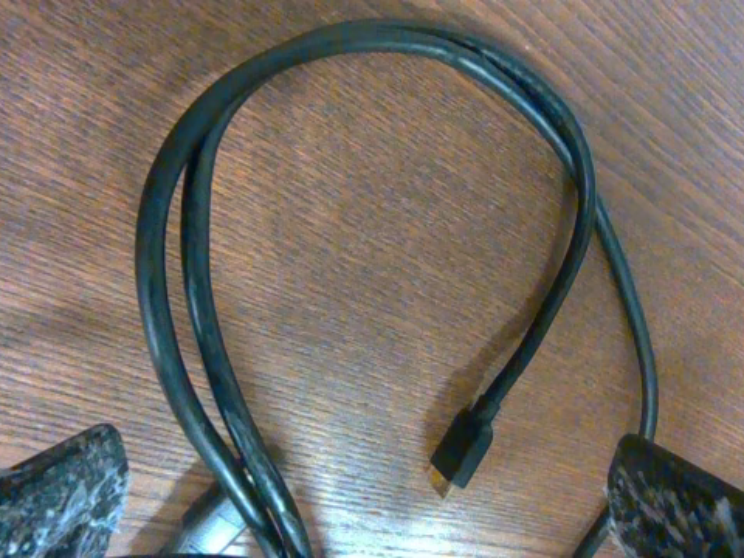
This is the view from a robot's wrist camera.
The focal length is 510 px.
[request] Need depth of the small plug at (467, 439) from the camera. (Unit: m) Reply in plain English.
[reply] The small plug at (467, 439) is at a depth of 0.165 m.
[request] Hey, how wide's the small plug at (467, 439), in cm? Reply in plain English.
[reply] A grasp on the small plug at (467, 439) requires a jaw opening of about 1.4 cm.
